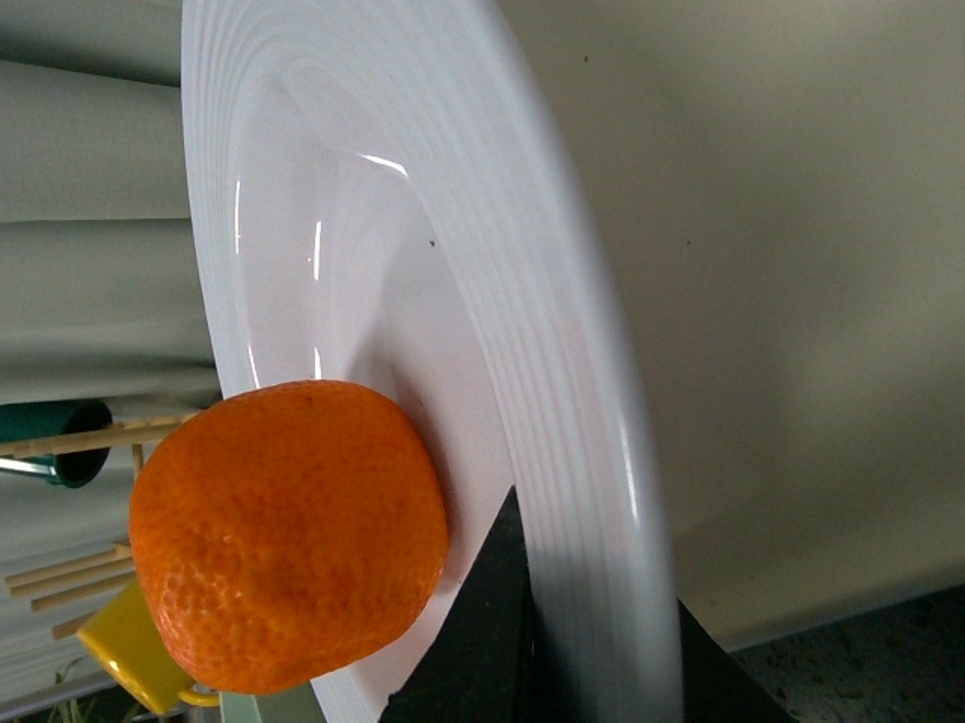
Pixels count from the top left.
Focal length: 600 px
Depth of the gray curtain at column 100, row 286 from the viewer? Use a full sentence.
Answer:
From the lens, the gray curtain at column 100, row 286 is about 36.0 cm away.
